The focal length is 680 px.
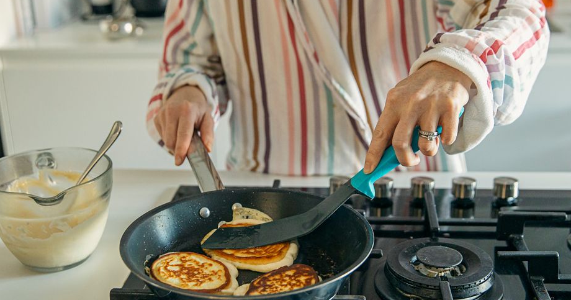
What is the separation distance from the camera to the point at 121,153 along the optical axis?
2238mm

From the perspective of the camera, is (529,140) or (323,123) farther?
(529,140)

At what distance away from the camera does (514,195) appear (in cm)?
99

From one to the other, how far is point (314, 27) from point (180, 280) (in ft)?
1.88

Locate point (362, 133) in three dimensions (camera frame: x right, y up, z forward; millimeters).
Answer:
(134, 29, 1189)

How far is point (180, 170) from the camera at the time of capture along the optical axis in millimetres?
1203

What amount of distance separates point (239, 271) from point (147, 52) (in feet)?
4.66

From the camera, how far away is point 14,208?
0.80 metres

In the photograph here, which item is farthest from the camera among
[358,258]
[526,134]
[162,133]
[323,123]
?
[526,134]

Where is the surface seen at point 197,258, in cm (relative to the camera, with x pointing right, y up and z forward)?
(-10, -12, 77)

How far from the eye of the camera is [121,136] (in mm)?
2212

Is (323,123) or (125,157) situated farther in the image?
(125,157)

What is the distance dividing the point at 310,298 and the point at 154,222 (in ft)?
0.82

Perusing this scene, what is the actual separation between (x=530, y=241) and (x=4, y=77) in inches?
71.6

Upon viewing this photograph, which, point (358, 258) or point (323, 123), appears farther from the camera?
point (323, 123)

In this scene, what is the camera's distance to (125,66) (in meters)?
2.12

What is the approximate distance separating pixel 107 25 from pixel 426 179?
145cm

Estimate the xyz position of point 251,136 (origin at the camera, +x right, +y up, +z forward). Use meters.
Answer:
(-0.06, 0.03, 1.30)

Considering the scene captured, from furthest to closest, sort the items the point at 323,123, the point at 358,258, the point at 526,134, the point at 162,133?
1. the point at 526,134
2. the point at 323,123
3. the point at 162,133
4. the point at 358,258

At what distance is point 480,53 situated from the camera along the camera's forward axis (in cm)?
80

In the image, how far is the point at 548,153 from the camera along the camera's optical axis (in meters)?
2.13

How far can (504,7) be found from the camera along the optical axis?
3.02 ft

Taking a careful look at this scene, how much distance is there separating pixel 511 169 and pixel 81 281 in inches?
64.3
